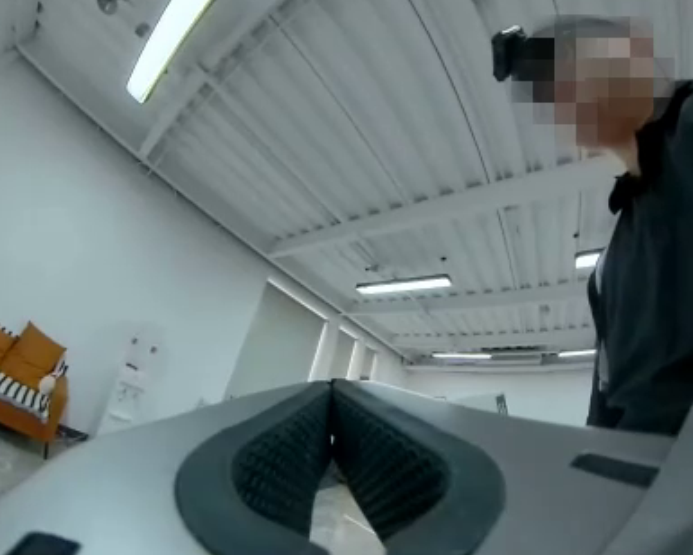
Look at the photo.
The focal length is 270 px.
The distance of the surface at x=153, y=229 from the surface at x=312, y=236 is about 6.1 ft.
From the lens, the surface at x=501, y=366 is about 15.9 ft away.
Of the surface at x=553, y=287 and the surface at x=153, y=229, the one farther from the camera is the surface at x=553, y=287.
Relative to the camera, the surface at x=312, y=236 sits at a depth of 10.6 ft.
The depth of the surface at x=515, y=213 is 7.6 ft.
